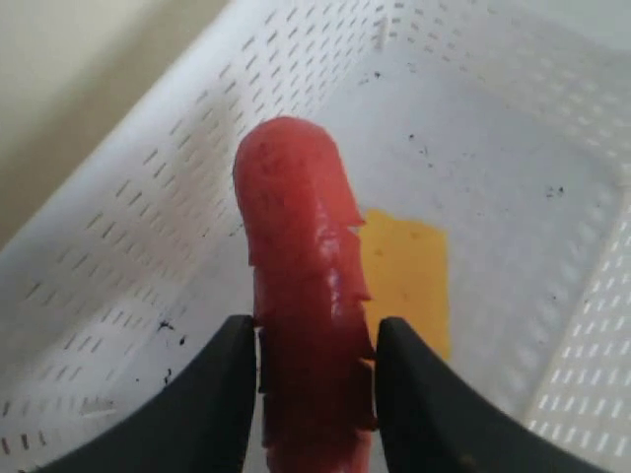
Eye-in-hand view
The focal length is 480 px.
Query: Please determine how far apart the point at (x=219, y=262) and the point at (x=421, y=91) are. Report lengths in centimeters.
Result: Approx. 11.3 cm.
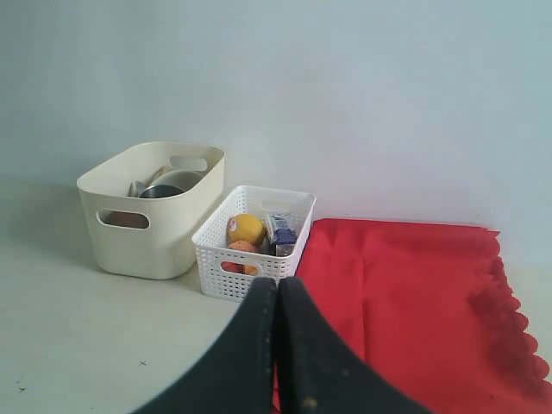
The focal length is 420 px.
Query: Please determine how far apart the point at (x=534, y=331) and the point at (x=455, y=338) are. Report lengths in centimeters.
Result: Approx. 11.7 cm.
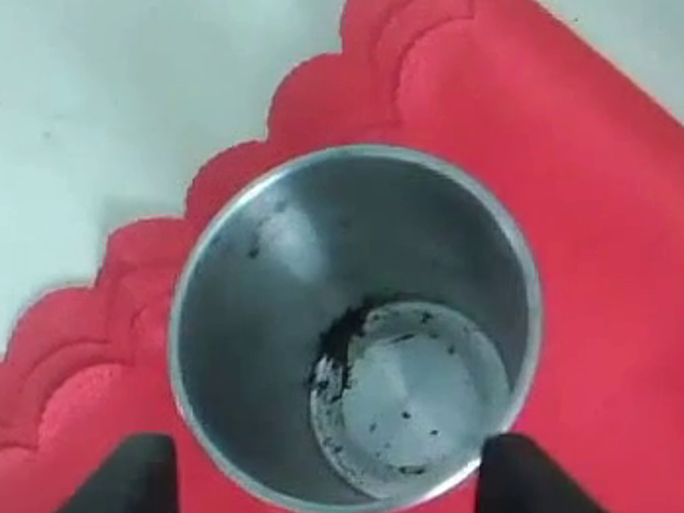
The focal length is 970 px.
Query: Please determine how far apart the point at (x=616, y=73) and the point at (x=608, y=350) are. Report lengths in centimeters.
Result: Approx. 7.6 cm.
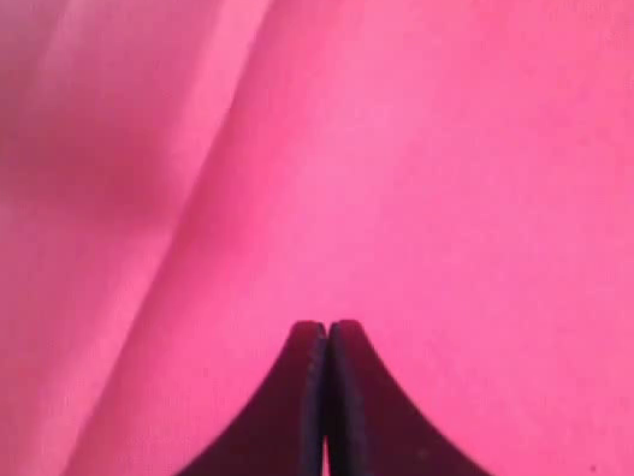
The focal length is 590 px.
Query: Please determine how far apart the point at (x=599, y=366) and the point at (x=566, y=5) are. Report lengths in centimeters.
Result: Approx. 9.1 cm.
